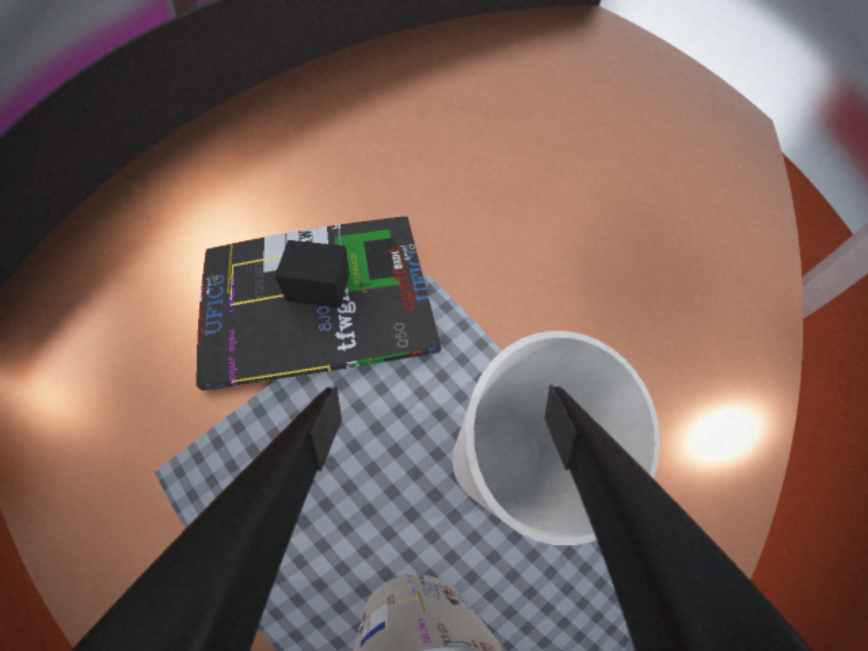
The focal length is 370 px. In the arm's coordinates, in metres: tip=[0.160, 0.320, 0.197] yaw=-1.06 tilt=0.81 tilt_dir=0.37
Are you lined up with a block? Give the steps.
Block: pixel (313, 273)
Going straight down, the gripper lands at: (420, 442)
Gap right in the image ≈ -0.072 m
Gap up in the image ≈ 0.094 m
Image right, in the arm's axes = (cos(yaw), sin(yaw)) = (cos(-1.06), sin(-1.06)) = (0.489, -0.872)
Image up, in the arm's axes = (-sin(yaw), cos(yaw)) = (0.872, 0.489)
Move = gap right * image right + gap up * image up = -0.072 * (0.489, -0.872) + 0.094 * (0.872, 0.489) = (0.047, 0.109) m
Target = tip + move = (0.160, 0.320) + (0.047, 0.109) = (0.207, 0.429) m
Distance to move = sqrt(0.047^2 + 0.109^2) = 0.119 m
Lined up (within 0.02 m)? 0.119 >= 0.02, so no
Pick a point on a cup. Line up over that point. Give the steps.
Cup: pixel (525, 437)
Going straight down, the gripper lands at: (420, 442)
Gap right in the image ≈ 0.069 m
Gap up in the image ≈ 0.003 m
Image right, in the arm's axes = (cos(yaw), sin(yaw)) = (cos(-1.06), sin(-1.06)) = (0.489, -0.872)
Image up, in the arm's axes = (-sin(yaw), cos(yaw)) = (0.872, 0.489)
Move = gap right * image right + gap up * image up = 0.069 * (0.489, -0.872) + 0.003 * (0.872, 0.489) = (0.036, -0.059) m
Target = tip + move = (0.160, 0.320) + (0.036, -0.059) = (0.196, 0.261) m
Distance to move = sqrt(0.036^2 + (-0.059)^2) = 0.069 m
Lined up to begin with (within 0.02 m)? 0.069 >= 0.02, so no
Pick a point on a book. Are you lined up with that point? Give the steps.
Book: pixel (311, 334)
Going straight down, the gripper lands at: (420, 442)
Gap right in the image ≈ -0.076 m
Gap up in the image ≈ 0.068 m
Image right, in the arm's axes = (cos(yaw), sin(yaw)) = (cos(-1.06), sin(-1.06)) = (0.489, -0.872)
Image up, in the arm's axes = (-sin(yaw), cos(yaw)) = (0.872, 0.489)
Move = gap right * image right + gap up * image up = -0.076 * (0.489, -0.872) + 0.068 * (0.872, 0.489) = (0.022, 0.100) m
Target = tip + move = (0.160, 0.320) + (0.022, 0.100) = (0.182, 0.420) m
Distance to move = sqrt(0.022^2 + 0.100^2) = 0.102 m
Lined up (within 0.02 m)? 0.102 >= 0.02, so no
